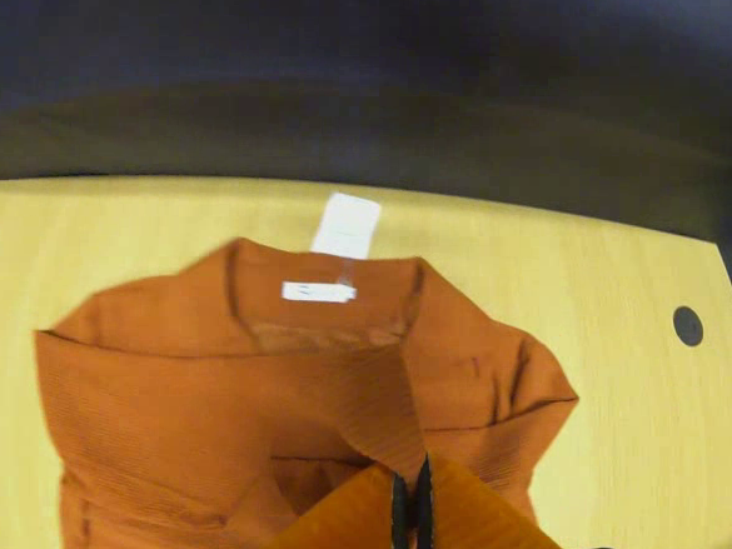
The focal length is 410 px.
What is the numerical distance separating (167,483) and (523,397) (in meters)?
0.296

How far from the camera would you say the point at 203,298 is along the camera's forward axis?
1.058 feet

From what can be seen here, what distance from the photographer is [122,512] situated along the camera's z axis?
0.710 ft

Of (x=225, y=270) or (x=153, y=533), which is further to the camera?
(x=225, y=270)

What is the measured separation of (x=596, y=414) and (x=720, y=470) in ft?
0.708

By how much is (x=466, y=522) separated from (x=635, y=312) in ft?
1.210

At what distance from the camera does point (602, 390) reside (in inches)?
12.13

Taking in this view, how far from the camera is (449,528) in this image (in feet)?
0.285

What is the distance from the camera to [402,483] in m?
0.119

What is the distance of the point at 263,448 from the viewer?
261 mm

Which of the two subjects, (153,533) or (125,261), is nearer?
(153,533)

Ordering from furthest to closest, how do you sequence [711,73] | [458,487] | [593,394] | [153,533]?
[593,394]
[153,533]
[711,73]
[458,487]

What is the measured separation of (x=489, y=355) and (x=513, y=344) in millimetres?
26

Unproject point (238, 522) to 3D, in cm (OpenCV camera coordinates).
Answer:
(-9.9, 19.9, 22.6)

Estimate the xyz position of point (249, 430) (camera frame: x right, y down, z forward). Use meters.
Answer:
(-0.090, 0.130, 0.269)

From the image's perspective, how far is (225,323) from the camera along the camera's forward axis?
0.314m

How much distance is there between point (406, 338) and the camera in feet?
1.037

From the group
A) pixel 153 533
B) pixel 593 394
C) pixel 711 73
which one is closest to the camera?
pixel 711 73

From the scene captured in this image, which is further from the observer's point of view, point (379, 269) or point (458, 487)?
point (379, 269)

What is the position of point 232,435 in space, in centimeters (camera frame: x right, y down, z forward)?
(-10.4, 13.4, 26.6)

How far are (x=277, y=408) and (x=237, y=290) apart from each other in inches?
4.60

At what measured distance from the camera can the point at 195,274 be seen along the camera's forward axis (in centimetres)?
33.1

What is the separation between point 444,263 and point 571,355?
0.154 m
